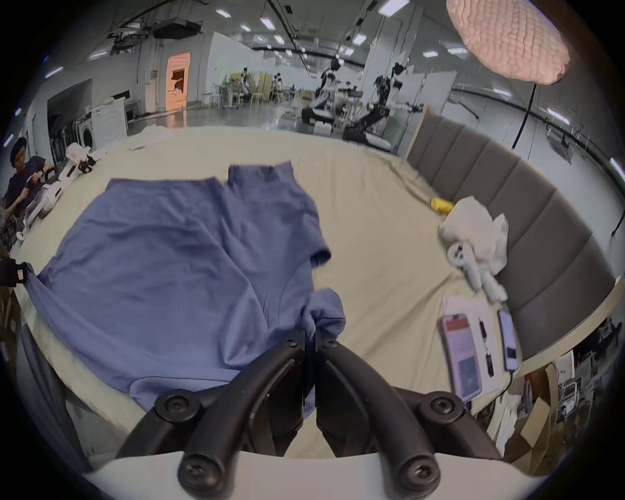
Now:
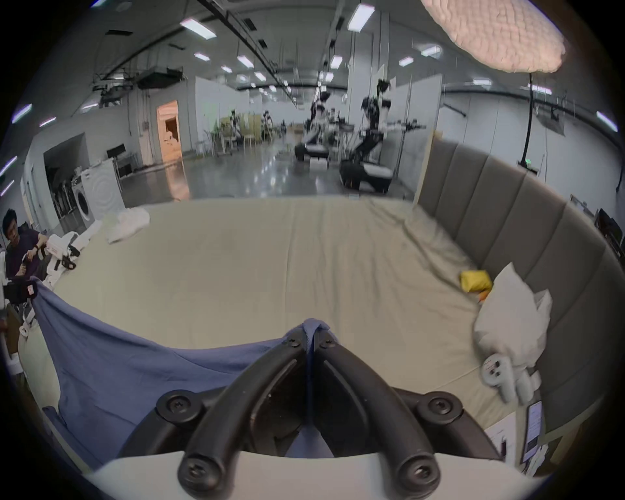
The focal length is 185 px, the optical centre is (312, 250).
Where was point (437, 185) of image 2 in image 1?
[423, 146]
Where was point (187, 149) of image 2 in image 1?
[192, 100]
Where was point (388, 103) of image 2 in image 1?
[399, 84]
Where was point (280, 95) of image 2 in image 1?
[294, 60]
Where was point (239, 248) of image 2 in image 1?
[261, 150]
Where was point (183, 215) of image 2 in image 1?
[207, 133]
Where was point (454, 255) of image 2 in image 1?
[429, 190]
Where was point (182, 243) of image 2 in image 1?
[211, 145]
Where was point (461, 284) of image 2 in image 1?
[430, 203]
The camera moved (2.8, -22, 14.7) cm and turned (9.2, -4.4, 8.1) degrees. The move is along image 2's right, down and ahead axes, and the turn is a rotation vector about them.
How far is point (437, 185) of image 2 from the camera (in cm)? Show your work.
Same point in image 1: (423, 146)
Lens distortion: too large to triangulate
Depth ≈ 63.4 cm
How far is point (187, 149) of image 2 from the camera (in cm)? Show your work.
Same point in image 1: (192, 100)
Lens distortion: too large to triangulate
Depth ≈ 484.9 cm
